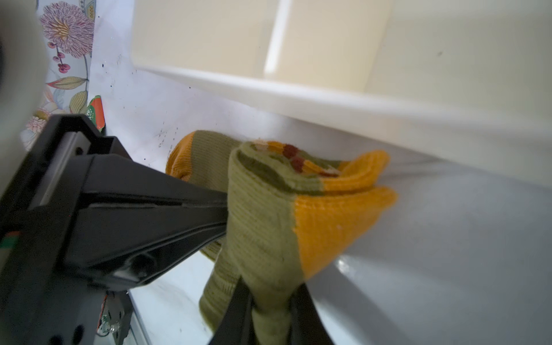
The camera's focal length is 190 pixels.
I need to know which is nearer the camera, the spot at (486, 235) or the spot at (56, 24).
spot at (486, 235)

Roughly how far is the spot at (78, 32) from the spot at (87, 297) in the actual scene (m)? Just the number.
0.559

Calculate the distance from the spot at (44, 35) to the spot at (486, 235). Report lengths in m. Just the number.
0.659

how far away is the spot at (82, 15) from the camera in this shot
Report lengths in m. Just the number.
0.403

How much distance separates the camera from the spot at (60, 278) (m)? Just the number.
0.067

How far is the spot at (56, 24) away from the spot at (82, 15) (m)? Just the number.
0.050

